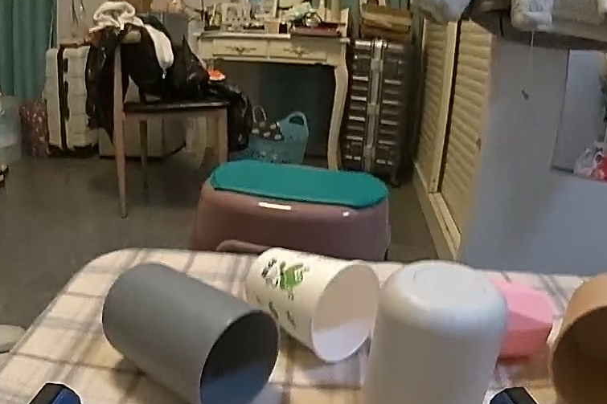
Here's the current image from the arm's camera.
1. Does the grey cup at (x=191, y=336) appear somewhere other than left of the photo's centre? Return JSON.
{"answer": "no"}
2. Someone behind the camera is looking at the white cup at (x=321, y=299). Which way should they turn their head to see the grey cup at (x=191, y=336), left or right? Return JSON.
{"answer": "left"}
